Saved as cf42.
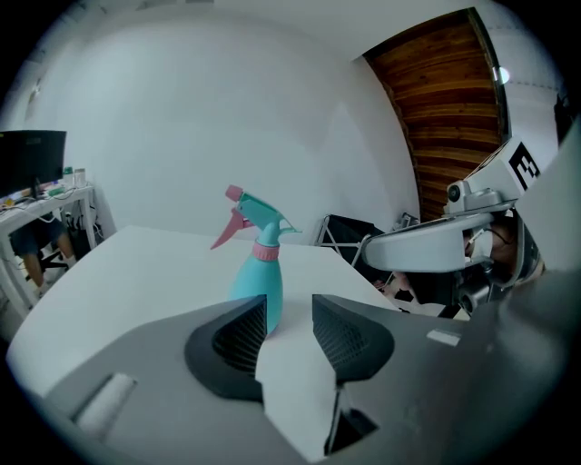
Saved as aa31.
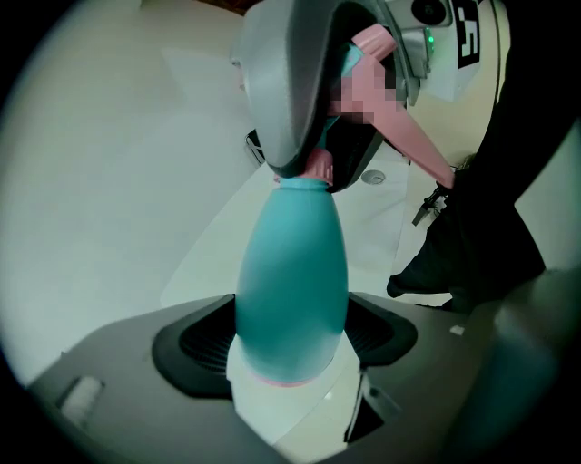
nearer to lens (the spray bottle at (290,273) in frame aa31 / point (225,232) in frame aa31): spray bottle at (290,273) in frame aa31
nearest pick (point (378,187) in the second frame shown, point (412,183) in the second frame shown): point (378,187) in the second frame shown
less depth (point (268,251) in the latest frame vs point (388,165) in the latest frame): point (268,251) in the latest frame
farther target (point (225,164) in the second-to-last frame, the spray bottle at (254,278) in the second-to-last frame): point (225,164) in the second-to-last frame
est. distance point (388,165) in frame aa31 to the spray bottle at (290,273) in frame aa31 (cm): 46
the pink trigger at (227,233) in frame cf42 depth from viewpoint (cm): 14
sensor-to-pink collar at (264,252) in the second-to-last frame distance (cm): 15
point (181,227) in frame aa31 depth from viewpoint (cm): 94
